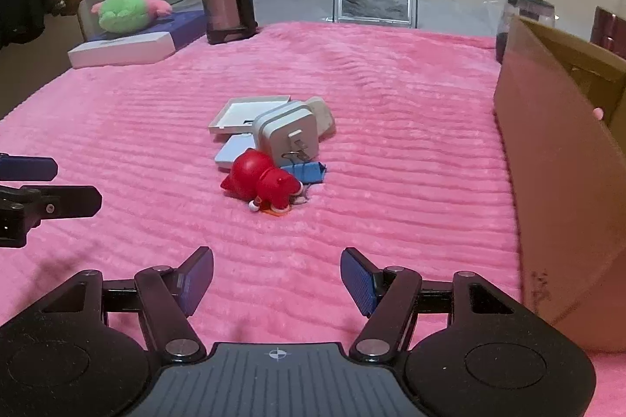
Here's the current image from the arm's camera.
Query: is the red figurine near (255, 180) over 9 cm wide
Result: nope
Query: What would a ruler say the red figurine near (255, 180) is, lengthwise?
Result: 6.7 cm
Query: the cardboard box near (554, 191) or the red figurine near (255, 180) nearer to camera
Result: the cardboard box
